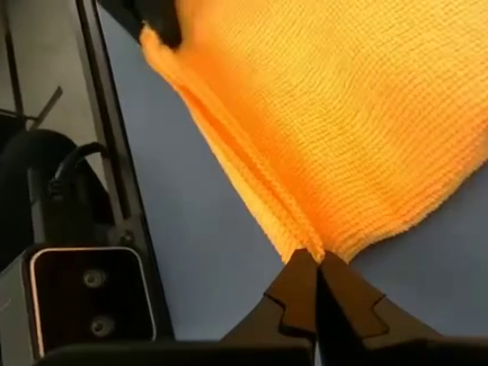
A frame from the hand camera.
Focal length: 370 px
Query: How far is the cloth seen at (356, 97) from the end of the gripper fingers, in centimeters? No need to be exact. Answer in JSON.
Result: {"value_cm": 6}
